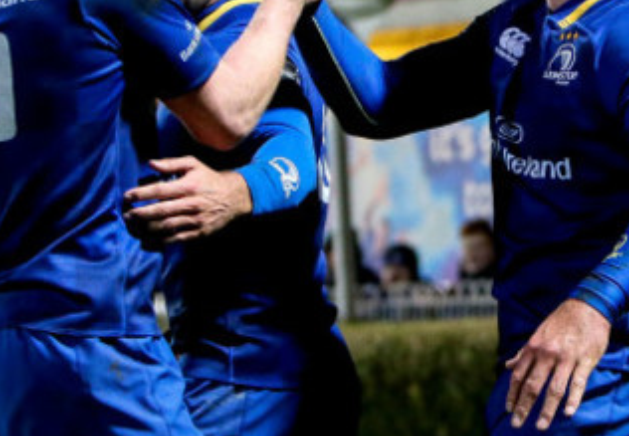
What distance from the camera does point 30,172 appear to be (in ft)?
12.0

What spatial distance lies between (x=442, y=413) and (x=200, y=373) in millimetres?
4893

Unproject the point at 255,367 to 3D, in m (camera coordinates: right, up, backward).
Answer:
(-0.14, -0.35, -4.59)

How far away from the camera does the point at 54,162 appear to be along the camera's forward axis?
3653mm

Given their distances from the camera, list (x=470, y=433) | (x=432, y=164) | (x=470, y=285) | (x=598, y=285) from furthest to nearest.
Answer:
(x=432, y=164)
(x=470, y=285)
(x=470, y=433)
(x=598, y=285)

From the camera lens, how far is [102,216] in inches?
145

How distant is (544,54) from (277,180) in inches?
24.7

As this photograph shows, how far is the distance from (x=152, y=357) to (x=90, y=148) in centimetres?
42

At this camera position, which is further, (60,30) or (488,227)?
(488,227)

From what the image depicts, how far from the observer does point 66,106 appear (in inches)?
143

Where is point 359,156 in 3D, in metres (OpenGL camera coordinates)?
(0.38, 0.52, -16.16)

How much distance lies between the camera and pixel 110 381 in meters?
3.65

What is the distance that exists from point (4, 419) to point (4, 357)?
0.12m

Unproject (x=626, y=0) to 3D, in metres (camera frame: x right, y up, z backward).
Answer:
(0.65, 0.46, -4.05)

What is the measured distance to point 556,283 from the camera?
4.04 meters

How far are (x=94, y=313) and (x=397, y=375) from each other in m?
5.96

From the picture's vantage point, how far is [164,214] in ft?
12.0

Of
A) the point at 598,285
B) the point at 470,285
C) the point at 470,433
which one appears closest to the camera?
the point at 598,285

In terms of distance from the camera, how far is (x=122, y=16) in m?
3.65

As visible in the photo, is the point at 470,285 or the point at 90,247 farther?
the point at 470,285

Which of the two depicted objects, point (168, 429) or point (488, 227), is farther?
point (488, 227)

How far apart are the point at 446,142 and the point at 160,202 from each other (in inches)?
468

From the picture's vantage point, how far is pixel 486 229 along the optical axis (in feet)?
40.7
